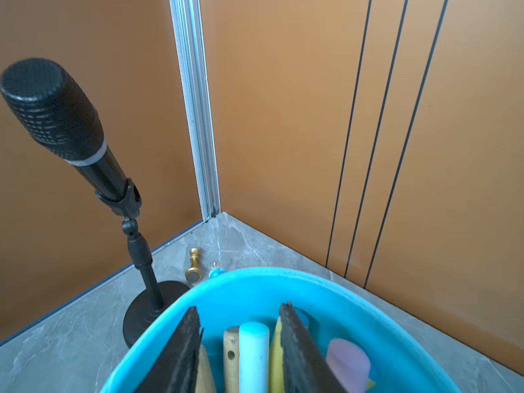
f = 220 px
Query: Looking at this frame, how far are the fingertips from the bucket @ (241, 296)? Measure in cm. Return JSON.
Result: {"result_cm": 11.4}
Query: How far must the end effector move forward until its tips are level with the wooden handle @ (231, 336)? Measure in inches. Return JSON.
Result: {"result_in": 2.3}
